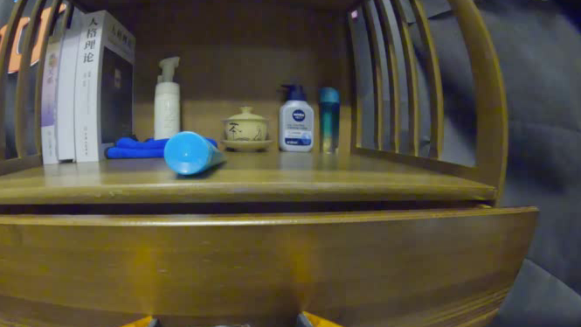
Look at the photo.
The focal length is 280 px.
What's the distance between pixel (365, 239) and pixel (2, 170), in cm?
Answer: I'd say 37 cm.
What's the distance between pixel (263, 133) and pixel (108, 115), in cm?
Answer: I'd say 25 cm.
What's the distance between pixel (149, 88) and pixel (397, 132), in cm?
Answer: I'd say 43 cm.
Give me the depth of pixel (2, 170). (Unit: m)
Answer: I'd estimate 0.19 m.
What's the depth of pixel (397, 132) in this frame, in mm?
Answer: I'd estimate 411 mm.
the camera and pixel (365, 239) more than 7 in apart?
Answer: no
